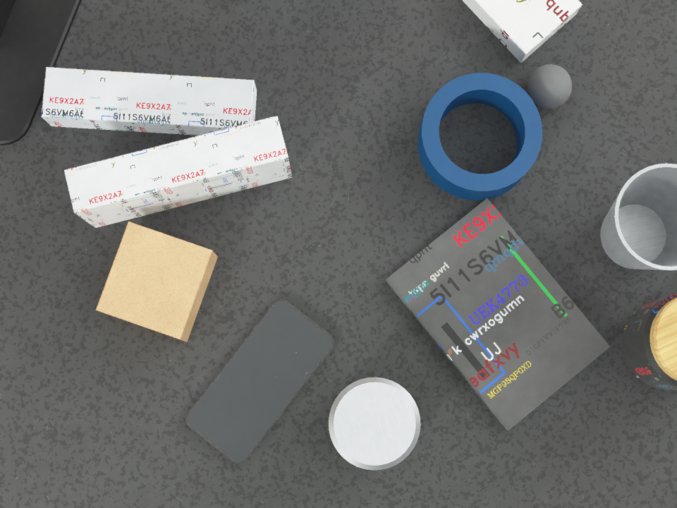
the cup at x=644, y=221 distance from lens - 107 cm
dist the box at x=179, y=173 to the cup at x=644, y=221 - 42 cm
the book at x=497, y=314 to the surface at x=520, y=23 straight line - 26 cm
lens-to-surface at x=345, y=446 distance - 94 cm
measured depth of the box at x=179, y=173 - 98 cm
